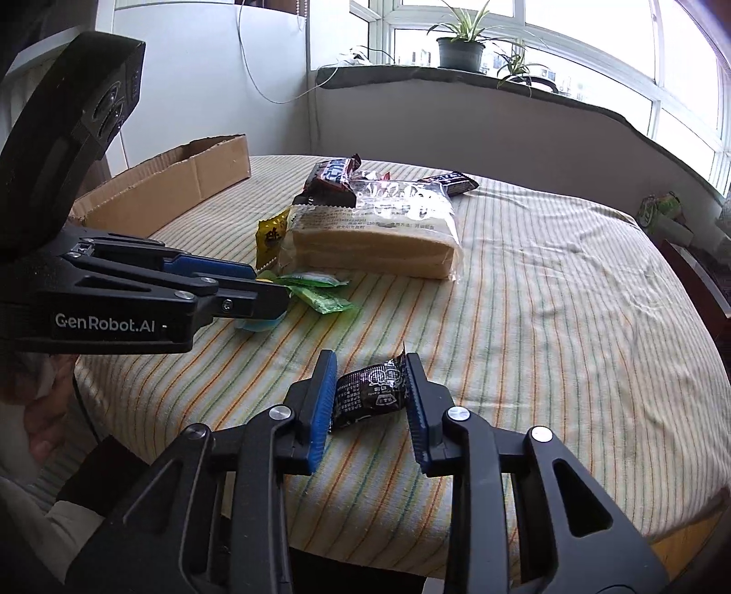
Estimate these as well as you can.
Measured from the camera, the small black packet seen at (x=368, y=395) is 10.6 centimeters away.
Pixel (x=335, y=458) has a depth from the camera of 9.6 centimeters.
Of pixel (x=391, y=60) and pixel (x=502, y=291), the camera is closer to pixel (x=502, y=291).
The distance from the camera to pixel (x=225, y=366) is 12.7 centimeters.
